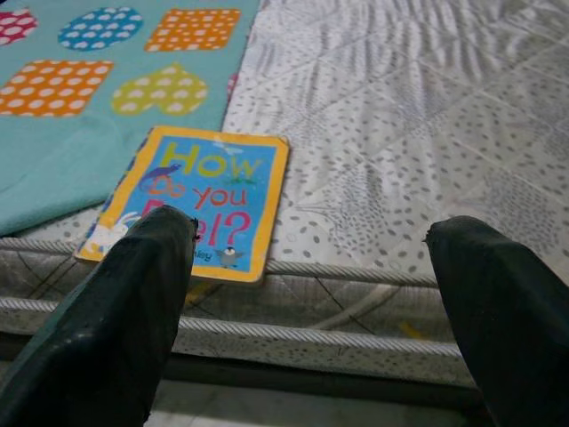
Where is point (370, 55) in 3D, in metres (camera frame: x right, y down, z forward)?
(0.120, -0.220, 0.513)

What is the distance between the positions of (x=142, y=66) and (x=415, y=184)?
41.2 cm

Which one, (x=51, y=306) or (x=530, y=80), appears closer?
(x=51, y=306)

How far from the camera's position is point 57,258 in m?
0.33

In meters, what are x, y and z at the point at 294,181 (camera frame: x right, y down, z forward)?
(0.010, -0.030, 0.374)

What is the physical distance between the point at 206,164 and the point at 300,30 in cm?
31.9

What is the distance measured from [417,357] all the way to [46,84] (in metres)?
0.57

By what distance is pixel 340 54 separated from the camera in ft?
1.70

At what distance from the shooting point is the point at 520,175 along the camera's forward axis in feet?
1.20

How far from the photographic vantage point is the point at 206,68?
50.7 centimetres

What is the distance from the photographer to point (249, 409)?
610 mm

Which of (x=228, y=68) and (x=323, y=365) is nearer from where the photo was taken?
(x=323, y=365)

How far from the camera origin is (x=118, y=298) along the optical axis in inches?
2.36

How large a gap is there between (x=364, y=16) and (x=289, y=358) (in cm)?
53.0

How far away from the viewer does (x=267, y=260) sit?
12.36 inches

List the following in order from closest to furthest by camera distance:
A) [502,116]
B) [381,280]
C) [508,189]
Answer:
[381,280] → [508,189] → [502,116]

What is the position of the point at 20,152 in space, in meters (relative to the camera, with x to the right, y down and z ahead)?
(-0.298, -0.066, 0.408)

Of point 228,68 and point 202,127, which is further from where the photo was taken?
point 228,68

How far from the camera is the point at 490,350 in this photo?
75mm

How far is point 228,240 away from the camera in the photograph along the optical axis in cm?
32.0

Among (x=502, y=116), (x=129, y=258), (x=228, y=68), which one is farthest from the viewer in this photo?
(x=228, y=68)

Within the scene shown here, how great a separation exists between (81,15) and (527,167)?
0.71 m

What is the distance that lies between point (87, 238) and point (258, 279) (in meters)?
0.16
